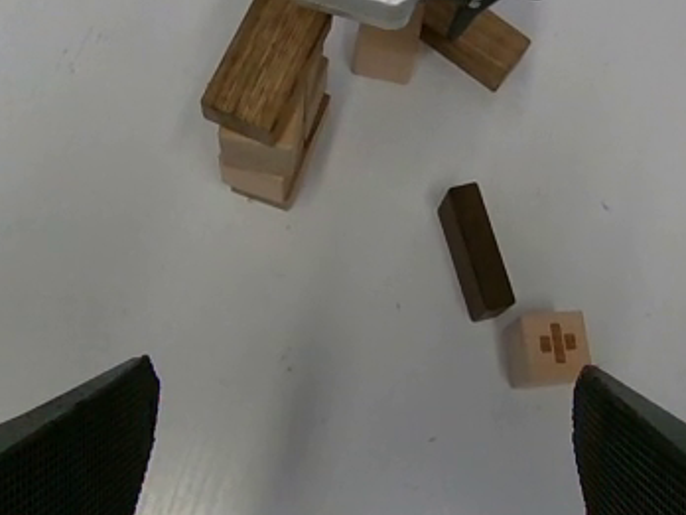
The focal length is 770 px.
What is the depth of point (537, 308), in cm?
37.8
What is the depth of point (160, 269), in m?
0.358
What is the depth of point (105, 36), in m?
0.383
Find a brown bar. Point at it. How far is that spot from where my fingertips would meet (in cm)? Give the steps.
Where the fingertips would meet: pixel (360, 381), depth ≈ 14.9 cm
Brown bar: pixel (462, 214), depth ≈ 35.4 cm
Forward = object depth - fingertip depth = 35.4 - 14.9 = 20.5 cm
Right of the fingertips ≈ 3.8 cm
Down from the fingertips ≈ -5.2 cm
Straight-line distance = √(forward² + right² + down²) = √(20.5² + 3.8² + (-5.2)²) = 21.5 cm
